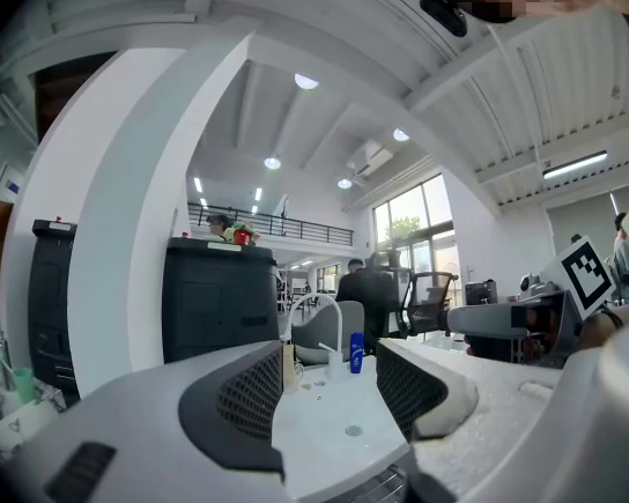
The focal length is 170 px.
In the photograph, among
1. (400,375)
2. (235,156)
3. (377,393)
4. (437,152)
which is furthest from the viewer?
(235,156)

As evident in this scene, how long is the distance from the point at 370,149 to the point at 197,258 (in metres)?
5.774

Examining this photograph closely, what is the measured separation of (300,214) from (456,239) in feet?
17.662

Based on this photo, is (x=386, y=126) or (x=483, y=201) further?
(x=386, y=126)

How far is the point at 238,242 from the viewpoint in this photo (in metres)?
0.738

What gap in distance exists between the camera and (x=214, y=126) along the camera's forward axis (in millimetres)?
4334

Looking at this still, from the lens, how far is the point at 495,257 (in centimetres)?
292.1

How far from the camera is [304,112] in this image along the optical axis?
4.068 meters

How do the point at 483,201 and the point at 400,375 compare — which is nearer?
the point at 400,375

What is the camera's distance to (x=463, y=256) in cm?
366.7

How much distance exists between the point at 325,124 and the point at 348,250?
15.968 feet

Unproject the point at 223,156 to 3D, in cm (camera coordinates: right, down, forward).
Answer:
(-312.3, -318.8, 523.9)

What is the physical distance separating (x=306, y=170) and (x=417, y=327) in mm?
6245

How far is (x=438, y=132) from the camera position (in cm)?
144.9

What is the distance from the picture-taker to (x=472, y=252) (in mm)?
3450

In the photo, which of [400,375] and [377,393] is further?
[377,393]

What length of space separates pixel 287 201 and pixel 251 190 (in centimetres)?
138.1

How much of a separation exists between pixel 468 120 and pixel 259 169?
6021 mm

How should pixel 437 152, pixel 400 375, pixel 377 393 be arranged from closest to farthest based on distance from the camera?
pixel 400 375, pixel 377 393, pixel 437 152

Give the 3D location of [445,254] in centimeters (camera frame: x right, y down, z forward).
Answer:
(393.8, 10.1, 440.9)

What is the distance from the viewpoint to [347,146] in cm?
521.1

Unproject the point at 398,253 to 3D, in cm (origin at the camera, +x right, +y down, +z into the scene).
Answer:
(71.7, 2.0, 138.9)

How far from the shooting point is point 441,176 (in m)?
4.494
